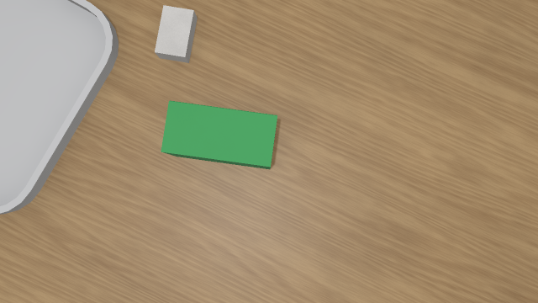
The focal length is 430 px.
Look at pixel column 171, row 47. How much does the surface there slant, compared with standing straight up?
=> 90°.
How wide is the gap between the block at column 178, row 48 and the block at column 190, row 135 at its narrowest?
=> 39 mm.
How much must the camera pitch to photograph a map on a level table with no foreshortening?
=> 4°.
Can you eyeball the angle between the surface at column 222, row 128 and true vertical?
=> 90°.
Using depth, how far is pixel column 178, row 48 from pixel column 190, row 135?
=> 78 mm.
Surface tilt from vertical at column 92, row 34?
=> 90°.
